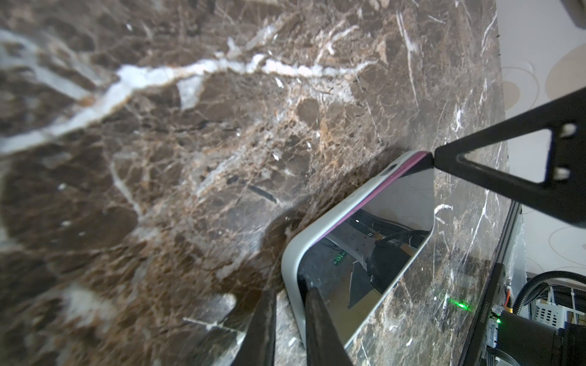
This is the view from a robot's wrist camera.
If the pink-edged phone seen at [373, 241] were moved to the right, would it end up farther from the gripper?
yes
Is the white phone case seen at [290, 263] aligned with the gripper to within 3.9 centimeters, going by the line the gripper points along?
yes
